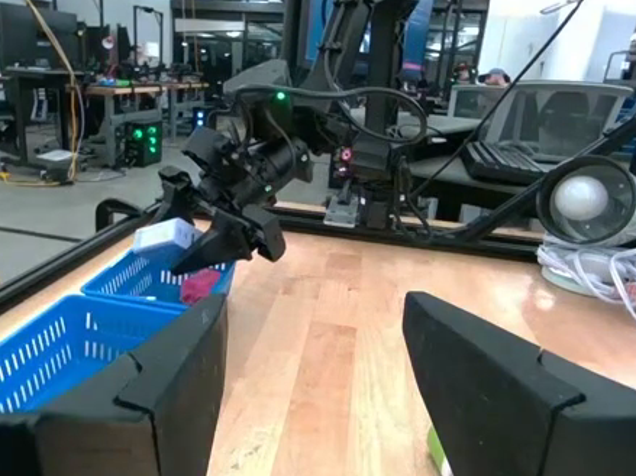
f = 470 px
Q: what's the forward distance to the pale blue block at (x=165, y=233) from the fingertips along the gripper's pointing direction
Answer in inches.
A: 13.5 in.
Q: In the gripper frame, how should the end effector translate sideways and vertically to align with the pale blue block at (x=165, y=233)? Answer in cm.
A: 11.6 cm left and 11.2 cm down.
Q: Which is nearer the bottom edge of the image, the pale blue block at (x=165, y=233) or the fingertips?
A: The fingertips.
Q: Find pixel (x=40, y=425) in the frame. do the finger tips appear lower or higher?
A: Higher.
